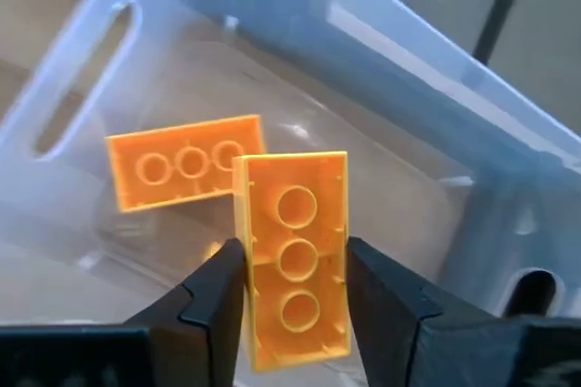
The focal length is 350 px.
Sliding the camera sideways to get the orange block located at <171, 161> out of the shot quickest, which way should it move, right or left?
a: left
b: right
=> b: right
Which of the image's two halves, right or left, should you print if you want the orange block located at <171, 161> in the print?
a: right
b: left
=> b: left
When painting this scene from back to front, would the yellow-orange block located at <288, 186> be painted before the orange block located at <171, 161>?
a: yes
b: no
=> b: no
Would the lens need a longer focus distance for the orange block located at <171, 161> than for the yellow-orange block located at <288, 186>?
a: yes
b: no
=> a: yes
